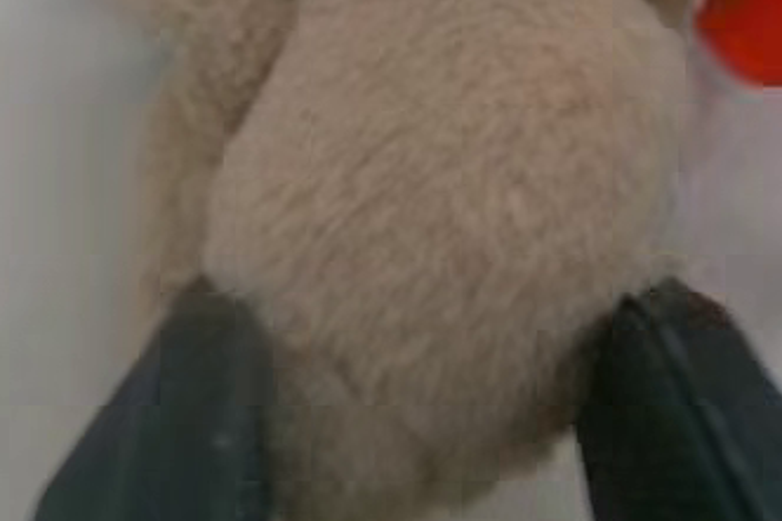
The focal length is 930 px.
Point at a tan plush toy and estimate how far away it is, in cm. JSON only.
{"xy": [429, 243], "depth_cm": 8.1}
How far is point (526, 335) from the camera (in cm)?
8.2
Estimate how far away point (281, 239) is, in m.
0.084
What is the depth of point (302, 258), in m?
0.083
